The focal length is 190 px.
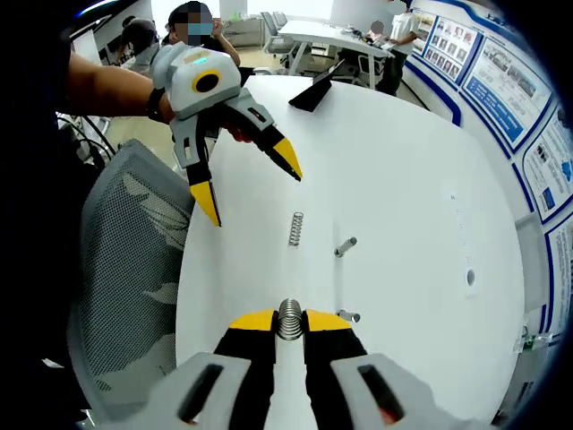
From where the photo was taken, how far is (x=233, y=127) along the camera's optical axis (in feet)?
0.689

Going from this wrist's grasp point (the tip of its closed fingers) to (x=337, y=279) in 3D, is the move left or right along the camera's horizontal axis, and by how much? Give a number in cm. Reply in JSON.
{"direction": "right", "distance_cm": 6.7}

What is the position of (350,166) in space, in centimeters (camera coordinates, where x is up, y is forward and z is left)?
(11.1, 35.6, -12.2)

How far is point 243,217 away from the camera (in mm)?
295

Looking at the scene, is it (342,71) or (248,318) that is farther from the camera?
(342,71)

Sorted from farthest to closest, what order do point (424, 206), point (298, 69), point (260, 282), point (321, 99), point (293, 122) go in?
1. point (298, 69)
2. point (321, 99)
3. point (293, 122)
4. point (424, 206)
5. point (260, 282)

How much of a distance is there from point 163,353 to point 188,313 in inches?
4.11

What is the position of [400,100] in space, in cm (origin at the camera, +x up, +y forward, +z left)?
(47.6, 53.8, -43.8)

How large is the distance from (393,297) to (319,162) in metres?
0.280

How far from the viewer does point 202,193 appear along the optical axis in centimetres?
16.7

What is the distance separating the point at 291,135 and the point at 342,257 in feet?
0.899

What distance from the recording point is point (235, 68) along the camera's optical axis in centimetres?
13.0

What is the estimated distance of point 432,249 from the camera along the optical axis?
0.958ft

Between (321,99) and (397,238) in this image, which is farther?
(321,99)

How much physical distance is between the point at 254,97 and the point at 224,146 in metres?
0.222

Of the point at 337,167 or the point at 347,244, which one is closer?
the point at 347,244

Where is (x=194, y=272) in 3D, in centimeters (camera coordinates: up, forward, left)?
(-7.9, 25.4, 14.5)

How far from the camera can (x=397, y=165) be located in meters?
0.372

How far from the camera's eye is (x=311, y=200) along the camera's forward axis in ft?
1.038

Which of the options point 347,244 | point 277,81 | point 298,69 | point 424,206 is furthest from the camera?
point 298,69

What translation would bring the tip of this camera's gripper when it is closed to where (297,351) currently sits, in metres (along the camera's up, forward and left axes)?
(-0.120, 0.092, -0.007)

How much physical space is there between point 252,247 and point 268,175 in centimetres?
13.6

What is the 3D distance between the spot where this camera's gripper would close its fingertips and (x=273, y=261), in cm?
14.8

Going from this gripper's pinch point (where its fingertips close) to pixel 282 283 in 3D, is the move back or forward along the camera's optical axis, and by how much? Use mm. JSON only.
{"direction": "forward", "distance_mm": 132}

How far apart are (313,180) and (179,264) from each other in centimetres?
29.1

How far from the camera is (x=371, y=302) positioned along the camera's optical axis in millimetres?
251

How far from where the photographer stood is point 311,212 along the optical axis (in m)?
0.307
